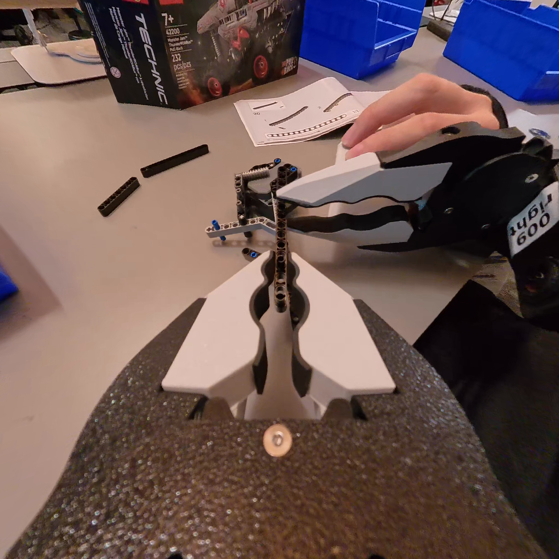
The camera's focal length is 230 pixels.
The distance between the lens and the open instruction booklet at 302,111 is 14.2 inches.
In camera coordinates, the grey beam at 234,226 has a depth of 8.2 inches.
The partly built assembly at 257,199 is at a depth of 8.5 inches.
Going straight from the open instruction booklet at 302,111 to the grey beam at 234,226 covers 10.7 inches.
